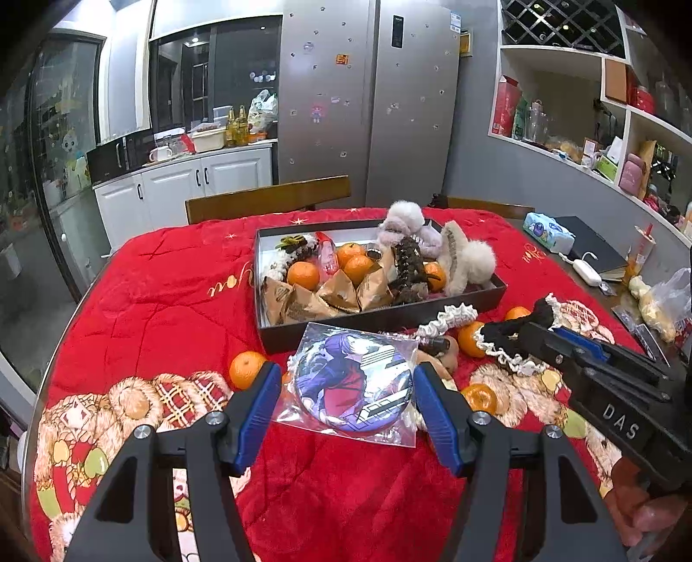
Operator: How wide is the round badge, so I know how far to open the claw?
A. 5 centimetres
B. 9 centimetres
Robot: A.
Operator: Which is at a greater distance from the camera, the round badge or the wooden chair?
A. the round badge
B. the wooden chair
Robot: B.
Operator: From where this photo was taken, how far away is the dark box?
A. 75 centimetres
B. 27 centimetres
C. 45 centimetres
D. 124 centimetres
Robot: B.
